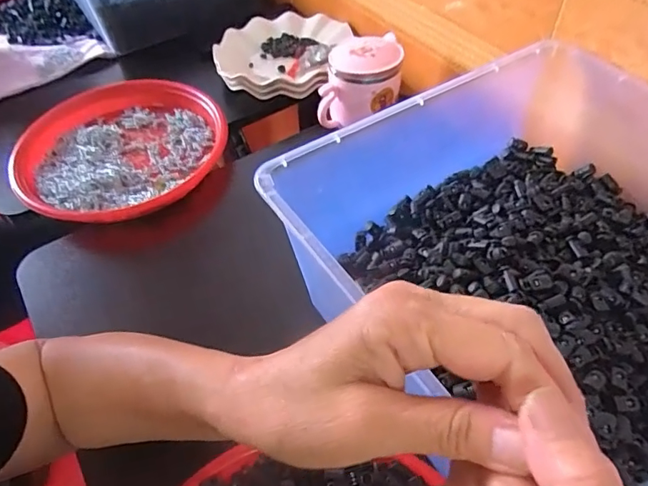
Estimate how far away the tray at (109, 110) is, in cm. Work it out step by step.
Edges: (8, 179), (228, 128)
Real span ≈ 26.5 cm
Span in pixels = √((228 − 8)² + (179 − 128)²) = 226 px
Focal length ≈ 480 px
Depth = focal length × real span / span in pixels = 480 × 26.5 / 226 = 56.3 cm
